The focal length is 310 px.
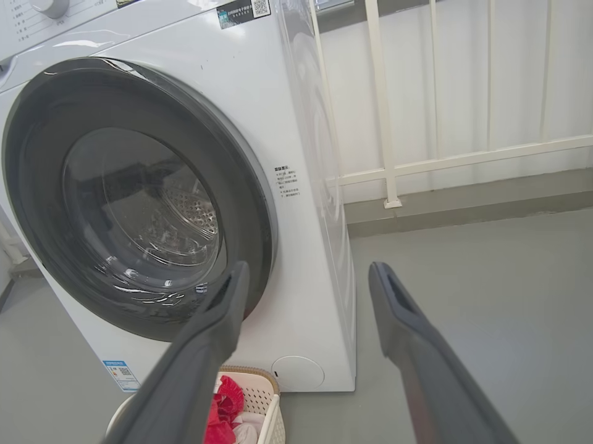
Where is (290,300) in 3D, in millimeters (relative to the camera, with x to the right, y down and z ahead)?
(-11, 127, 491)

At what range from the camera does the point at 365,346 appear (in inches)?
26.93

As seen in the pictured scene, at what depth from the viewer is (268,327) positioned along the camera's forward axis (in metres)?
0.523

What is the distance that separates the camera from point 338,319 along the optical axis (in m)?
0.494

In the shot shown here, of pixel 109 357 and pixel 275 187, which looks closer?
pixel 275 187

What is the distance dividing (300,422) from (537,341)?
493mm

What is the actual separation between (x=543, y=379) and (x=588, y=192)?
31.93 inches

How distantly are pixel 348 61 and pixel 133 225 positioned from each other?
2.908 feet

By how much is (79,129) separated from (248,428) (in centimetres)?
52.4

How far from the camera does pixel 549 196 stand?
1.011 metres

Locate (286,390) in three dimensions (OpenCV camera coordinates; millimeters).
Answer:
(-19, 324, 582)

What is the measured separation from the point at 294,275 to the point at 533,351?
1.649ft

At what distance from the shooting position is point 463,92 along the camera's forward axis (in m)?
1.023

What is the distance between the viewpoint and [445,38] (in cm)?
96.9

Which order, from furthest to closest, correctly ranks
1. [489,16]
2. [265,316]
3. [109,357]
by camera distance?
[489,16] → [109,357] → [265,316]

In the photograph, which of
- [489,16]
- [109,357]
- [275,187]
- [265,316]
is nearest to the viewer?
[275,187]

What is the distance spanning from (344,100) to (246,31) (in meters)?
0.811

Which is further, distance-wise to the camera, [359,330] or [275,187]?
[359,330]

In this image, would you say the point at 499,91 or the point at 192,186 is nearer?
the point at 192,186

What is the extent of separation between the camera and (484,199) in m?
1.083

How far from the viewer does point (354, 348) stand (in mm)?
610

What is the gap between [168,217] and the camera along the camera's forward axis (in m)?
0.509

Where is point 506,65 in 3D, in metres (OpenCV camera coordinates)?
(0.684, -0.511, 0.961)
